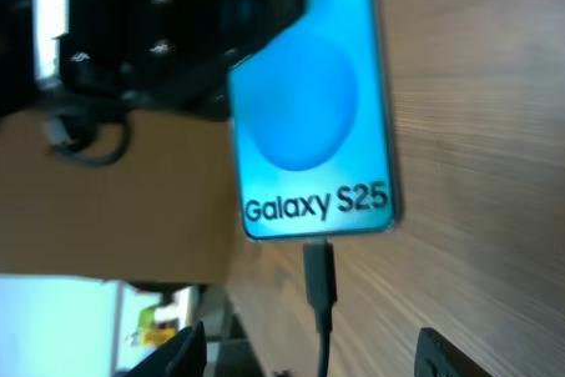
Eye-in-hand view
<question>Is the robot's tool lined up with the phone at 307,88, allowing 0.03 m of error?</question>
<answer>No</answer>
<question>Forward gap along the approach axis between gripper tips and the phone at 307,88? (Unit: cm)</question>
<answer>7.9</answer>
